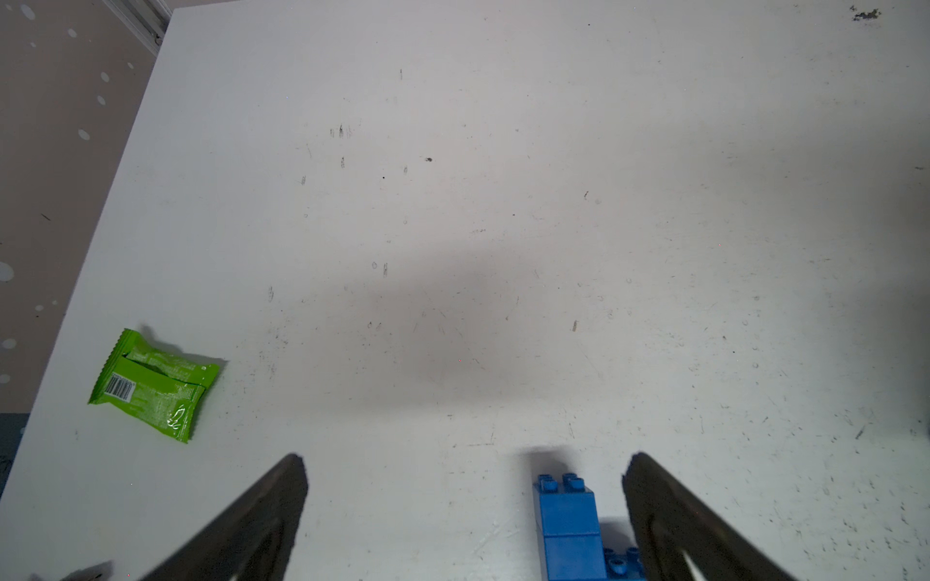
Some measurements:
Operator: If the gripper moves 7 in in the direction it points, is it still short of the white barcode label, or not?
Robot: no
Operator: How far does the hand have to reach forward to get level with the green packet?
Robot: approximately 4.8 in
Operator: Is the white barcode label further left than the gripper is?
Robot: yes
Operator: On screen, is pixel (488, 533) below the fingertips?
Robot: yes
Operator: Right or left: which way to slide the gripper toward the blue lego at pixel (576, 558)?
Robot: right
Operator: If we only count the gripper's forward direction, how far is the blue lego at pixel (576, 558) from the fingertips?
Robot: approximately 1.3 in
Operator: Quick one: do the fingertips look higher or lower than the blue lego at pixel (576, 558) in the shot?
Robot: higher
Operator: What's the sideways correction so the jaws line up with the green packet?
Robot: left: 9.1 in
